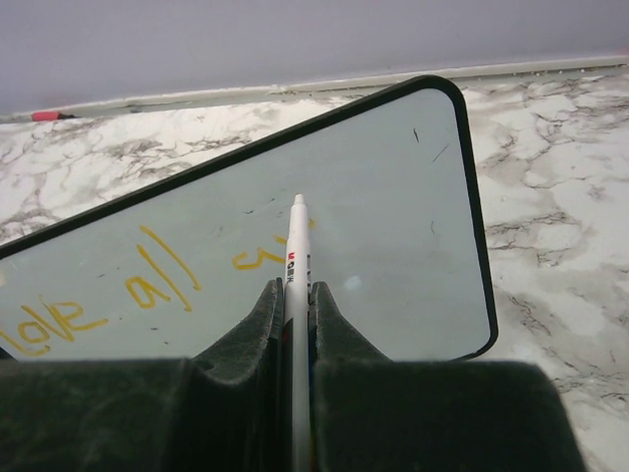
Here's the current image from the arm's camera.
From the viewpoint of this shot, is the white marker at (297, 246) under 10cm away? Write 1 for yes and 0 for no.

0

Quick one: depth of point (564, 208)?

35.4cm

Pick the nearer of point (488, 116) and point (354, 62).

point (488, 116)

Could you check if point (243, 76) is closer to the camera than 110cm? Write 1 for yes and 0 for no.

1

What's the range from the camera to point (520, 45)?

46.6cm

